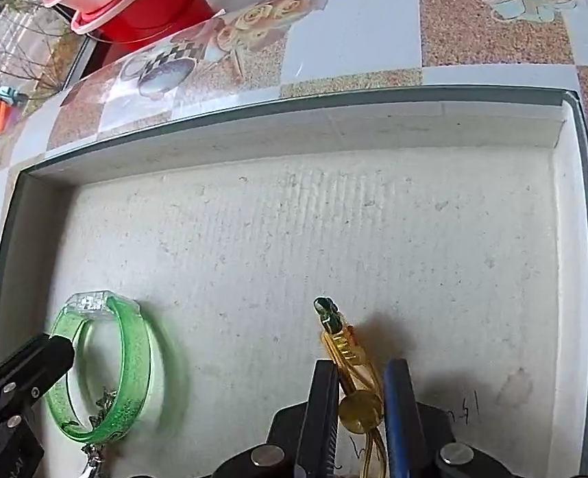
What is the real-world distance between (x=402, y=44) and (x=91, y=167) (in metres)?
0.174

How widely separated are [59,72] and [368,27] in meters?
1.300

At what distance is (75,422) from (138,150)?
5.45 inches

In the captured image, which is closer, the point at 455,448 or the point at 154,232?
the point at 455,448

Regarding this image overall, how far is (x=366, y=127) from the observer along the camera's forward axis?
14.9 cm

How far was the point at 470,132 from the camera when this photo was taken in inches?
5.42

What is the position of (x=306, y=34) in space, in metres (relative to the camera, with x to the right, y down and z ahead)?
(0.003, -0.103, 0.195)

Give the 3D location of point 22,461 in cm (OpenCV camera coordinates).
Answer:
(-10.5, 7.8, 11.7)

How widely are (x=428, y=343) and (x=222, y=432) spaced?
3.49 inches

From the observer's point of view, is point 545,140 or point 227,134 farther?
point 227,134

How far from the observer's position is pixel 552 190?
0.424ft

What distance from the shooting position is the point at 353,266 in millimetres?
152

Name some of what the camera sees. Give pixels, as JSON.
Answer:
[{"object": "gold cord", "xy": [345, 343]}]

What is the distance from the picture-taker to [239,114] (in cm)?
15.8

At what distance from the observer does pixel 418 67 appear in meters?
0.164

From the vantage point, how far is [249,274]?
6.65 inches

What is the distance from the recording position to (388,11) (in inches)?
7.06

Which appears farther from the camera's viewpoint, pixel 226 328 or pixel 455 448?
pixel 226 328
